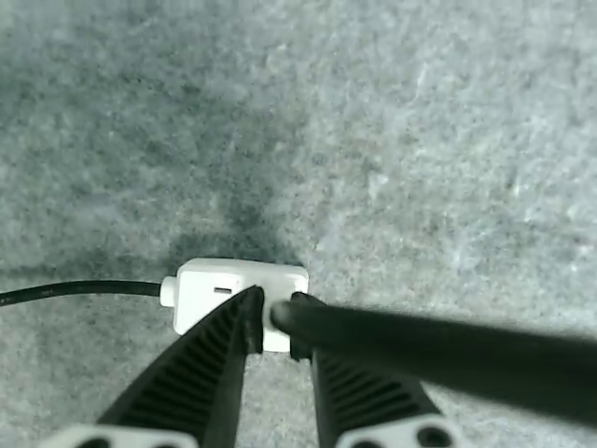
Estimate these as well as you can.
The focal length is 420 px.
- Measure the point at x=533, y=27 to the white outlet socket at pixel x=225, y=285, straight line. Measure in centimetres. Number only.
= 12.3
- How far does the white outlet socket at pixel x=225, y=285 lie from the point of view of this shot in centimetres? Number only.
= 12.9
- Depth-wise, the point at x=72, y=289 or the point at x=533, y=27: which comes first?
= point at x=533, y=27
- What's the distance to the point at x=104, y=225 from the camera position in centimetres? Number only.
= 14.7
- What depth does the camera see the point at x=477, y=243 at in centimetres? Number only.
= 14.3
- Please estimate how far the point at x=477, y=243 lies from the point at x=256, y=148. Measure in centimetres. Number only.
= 8.1
